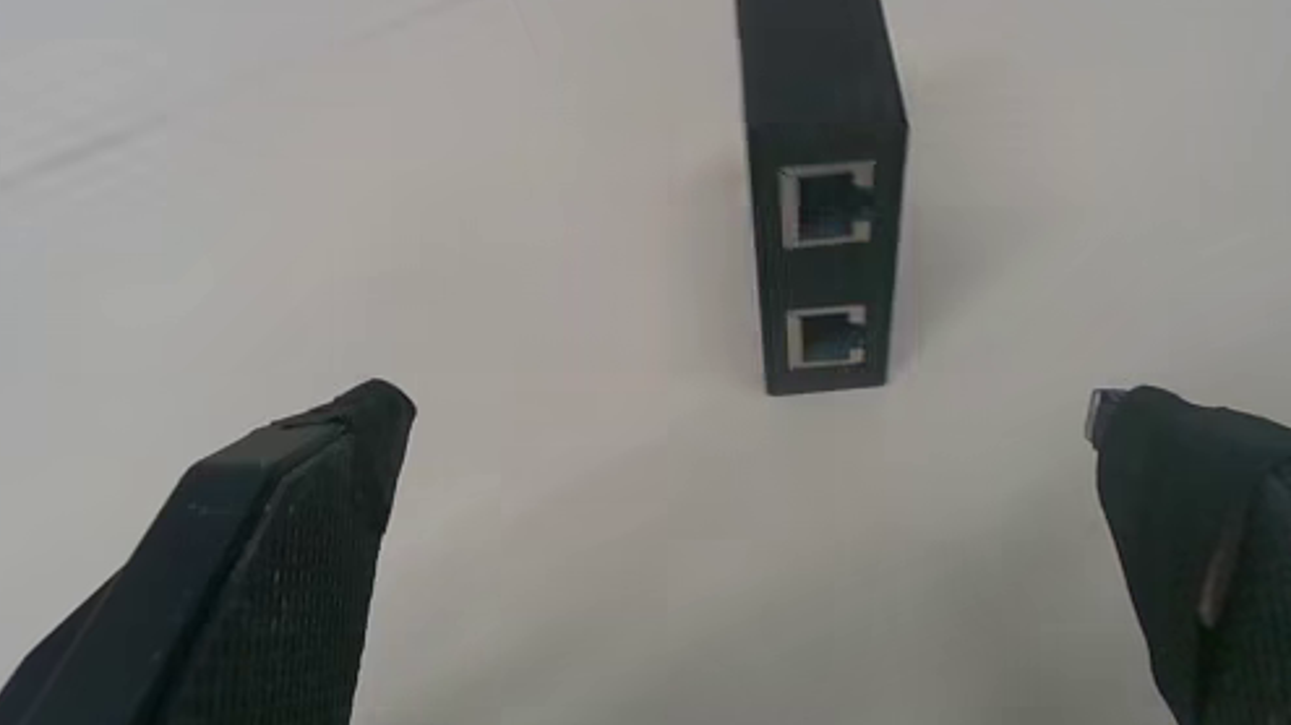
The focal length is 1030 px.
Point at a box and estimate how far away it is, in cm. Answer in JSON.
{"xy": [817, 149], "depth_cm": 13.3}
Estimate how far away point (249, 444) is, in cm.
8.1
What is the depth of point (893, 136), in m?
0.13
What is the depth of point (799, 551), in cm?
14.6
